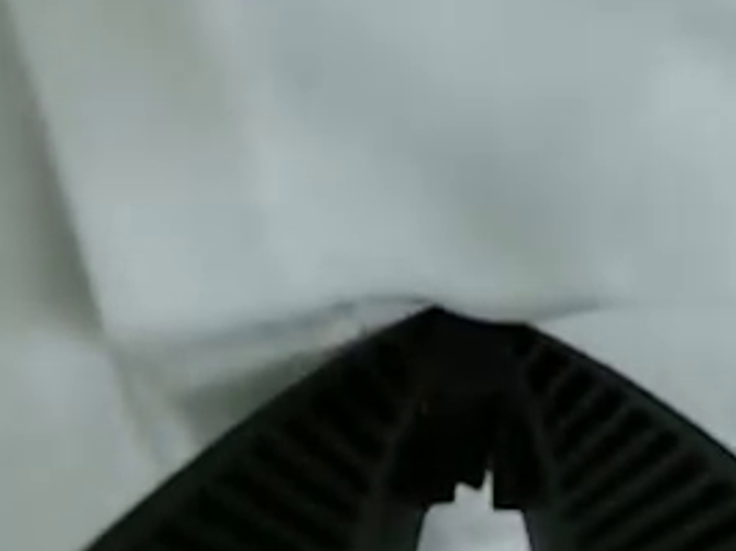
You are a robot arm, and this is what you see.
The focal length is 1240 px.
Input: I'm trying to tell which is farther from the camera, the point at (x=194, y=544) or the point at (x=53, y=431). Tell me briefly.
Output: The point at (x=53, y=431) is further.
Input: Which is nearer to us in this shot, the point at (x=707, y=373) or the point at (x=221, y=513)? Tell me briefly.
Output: The point at (x=221, y=513) is nearer.
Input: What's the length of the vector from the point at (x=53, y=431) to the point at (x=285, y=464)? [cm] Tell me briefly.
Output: Roughly 2.7 cm in a straight line.
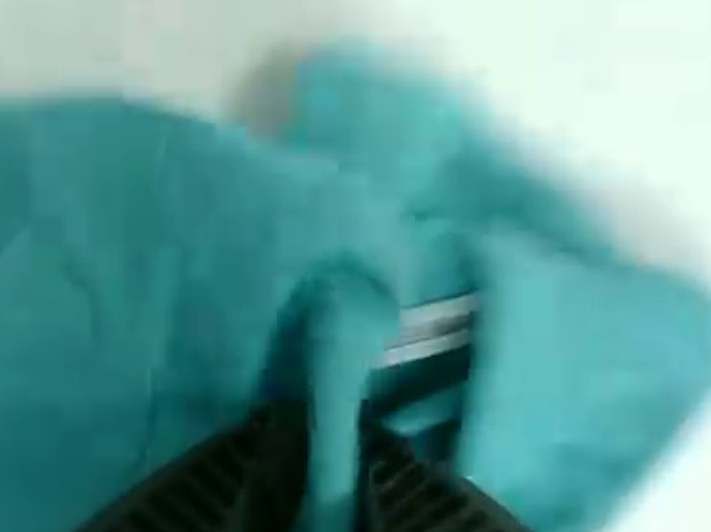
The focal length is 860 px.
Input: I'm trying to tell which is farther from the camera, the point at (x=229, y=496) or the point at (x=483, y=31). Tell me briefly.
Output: The point at (x=483, y=31) is further.
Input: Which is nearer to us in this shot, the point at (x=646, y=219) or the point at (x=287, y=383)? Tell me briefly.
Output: The point at (x=287, y=383) is nearer.
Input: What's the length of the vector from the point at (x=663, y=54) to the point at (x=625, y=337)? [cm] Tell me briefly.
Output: Roughly 5.7 cm in a straight line.
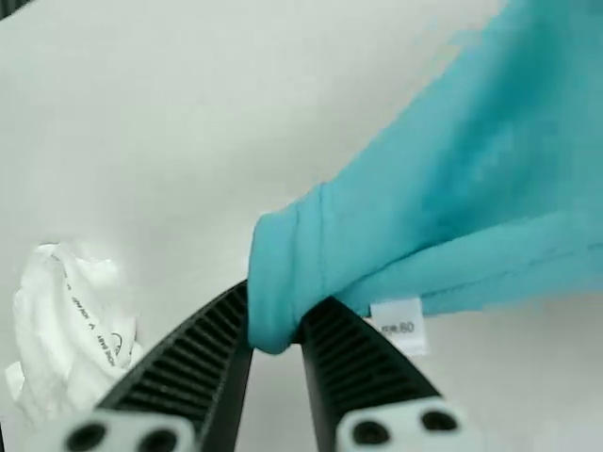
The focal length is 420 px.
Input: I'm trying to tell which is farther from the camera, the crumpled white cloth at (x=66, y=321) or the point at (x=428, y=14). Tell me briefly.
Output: The crumpled white cloth at (x=66, y=321) is further.
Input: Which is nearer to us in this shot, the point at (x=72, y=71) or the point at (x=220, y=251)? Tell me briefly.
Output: The point at (x=220, y=251) is nearer.
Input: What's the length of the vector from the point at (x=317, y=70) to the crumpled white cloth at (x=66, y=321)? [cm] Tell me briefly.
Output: Roughly 29.3 cm in a straight line.
